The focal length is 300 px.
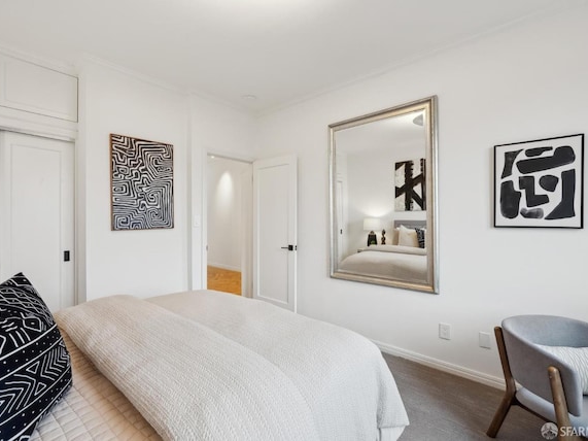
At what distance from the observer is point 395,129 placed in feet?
9.10

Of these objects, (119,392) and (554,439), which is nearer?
(119,392)

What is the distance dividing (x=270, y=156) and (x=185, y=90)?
3.95ft

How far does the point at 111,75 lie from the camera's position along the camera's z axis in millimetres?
2672

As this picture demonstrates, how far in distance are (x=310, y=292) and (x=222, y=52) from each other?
2.52m

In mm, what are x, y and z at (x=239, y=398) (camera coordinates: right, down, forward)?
(-160, 517, 867)

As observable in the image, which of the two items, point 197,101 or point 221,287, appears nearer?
point 197,101

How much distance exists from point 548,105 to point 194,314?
2.64 m

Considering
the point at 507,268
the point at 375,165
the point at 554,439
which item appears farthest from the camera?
the point at 375,165

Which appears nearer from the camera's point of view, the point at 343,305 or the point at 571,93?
the point at 571,93

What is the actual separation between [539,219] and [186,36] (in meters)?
2.84

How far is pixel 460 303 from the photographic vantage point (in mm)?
2428

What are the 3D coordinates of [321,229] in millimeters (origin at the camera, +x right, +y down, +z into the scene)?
(298, 96, 3296)

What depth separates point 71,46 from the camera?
2331 millimetres

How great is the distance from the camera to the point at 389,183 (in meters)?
2.80

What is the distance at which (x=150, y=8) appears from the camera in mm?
1943

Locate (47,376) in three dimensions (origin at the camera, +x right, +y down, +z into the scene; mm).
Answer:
(-733, 464, 860)

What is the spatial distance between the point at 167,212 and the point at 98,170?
0.73 m

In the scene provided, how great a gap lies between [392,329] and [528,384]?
1.42 m

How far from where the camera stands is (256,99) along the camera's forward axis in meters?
3.46

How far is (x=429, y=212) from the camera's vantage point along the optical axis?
254 cm

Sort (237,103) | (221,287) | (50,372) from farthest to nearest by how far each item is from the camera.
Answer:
(221,287), (237,103), (50,372)

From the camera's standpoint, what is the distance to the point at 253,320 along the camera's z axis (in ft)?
5.09
